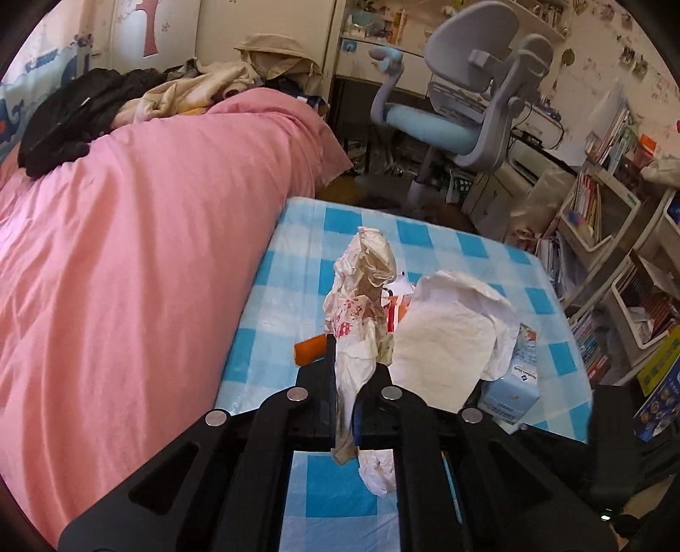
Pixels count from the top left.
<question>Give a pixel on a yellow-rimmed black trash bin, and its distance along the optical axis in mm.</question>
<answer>not in the image</answer>
<question>Would you say the pink cover at (128,238) or point (316,457) is farther from the camera?</question>
<answer>the pink cover at (128,238)</answer>
<question>Determine whether the blue checked table at (446,251) or point (255,102) is closer to the camera.</question>
<answer>the blue checked table at (446,251)</answer>
